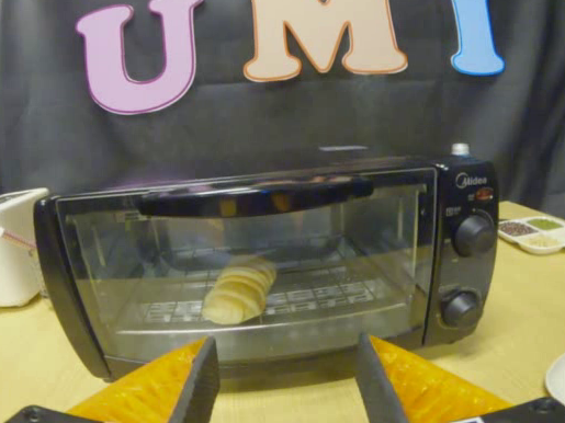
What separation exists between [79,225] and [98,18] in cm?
67.0

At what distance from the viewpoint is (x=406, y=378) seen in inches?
4.41

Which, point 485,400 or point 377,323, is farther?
point 377,323

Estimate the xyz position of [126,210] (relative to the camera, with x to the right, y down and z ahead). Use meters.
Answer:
(-0.090, 0.000, 0.196)

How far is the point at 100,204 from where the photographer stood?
0.630 feet

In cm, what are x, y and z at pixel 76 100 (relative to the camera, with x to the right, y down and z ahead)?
(-44.1, -26.7, 64.1)

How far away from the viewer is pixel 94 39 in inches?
23.65

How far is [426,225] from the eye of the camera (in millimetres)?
233

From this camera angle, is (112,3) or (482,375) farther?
(112,3)

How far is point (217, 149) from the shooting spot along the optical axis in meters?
0.703

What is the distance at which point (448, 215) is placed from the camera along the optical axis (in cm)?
22.9

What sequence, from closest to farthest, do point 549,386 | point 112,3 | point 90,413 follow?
point 90,413 < point 549,386 < point 112,3

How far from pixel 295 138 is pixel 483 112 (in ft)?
1.609

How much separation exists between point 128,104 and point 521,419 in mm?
768

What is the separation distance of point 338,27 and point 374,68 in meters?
0.128

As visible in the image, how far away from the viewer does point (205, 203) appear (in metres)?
0.195

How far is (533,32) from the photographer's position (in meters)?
0.671

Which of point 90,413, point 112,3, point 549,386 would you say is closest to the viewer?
point 90,413

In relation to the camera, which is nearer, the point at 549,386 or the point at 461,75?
the point at 549,386

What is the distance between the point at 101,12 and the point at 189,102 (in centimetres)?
32.3

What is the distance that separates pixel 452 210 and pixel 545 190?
37.98 inches

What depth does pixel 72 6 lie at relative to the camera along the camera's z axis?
56.9 cm

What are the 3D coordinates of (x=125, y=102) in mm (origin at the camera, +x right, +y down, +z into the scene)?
(-321, -252, 653)
